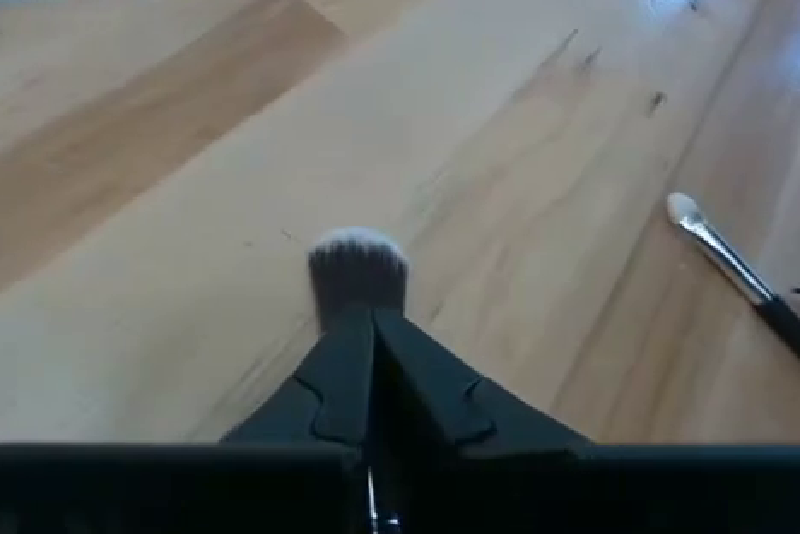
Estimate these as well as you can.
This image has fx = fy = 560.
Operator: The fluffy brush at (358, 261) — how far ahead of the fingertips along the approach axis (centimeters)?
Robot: It's 2.2cm.
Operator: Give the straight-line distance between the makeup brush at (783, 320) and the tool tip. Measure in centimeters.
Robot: It measures 12.6cm.
